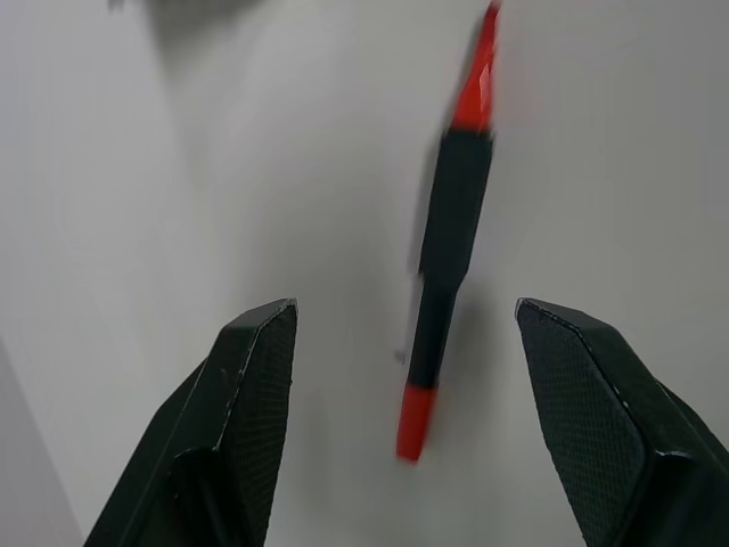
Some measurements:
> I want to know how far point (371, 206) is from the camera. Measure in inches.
5.3 inches
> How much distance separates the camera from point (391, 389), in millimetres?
151 millimetres
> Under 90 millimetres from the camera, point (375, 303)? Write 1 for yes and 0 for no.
0
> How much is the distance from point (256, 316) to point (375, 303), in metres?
0.061 metres
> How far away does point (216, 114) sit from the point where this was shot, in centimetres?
14.9 centimetres
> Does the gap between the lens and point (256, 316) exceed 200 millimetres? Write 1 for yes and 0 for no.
0
